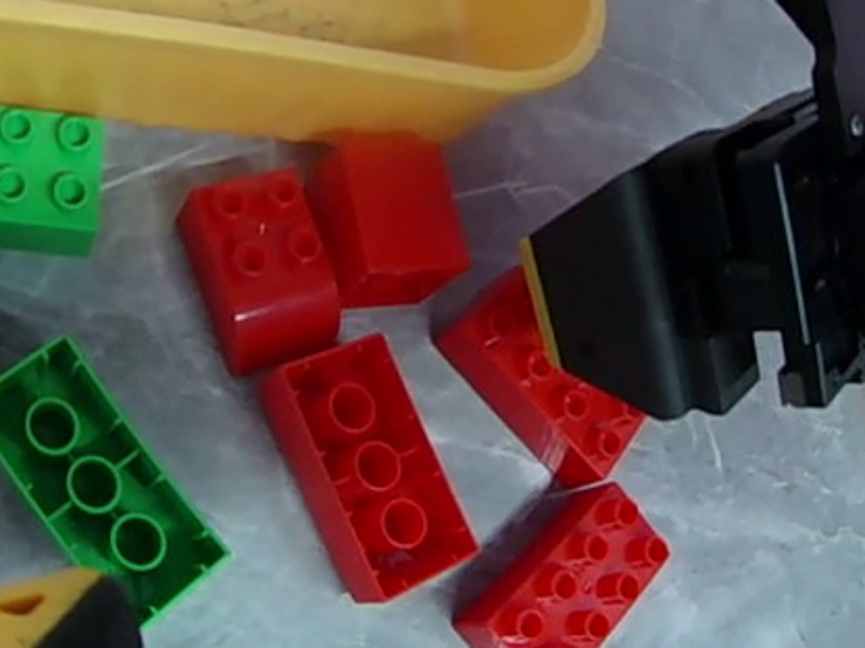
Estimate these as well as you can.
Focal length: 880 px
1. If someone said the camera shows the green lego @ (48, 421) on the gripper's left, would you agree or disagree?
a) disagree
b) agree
b
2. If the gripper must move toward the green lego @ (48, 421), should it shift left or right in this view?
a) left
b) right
a
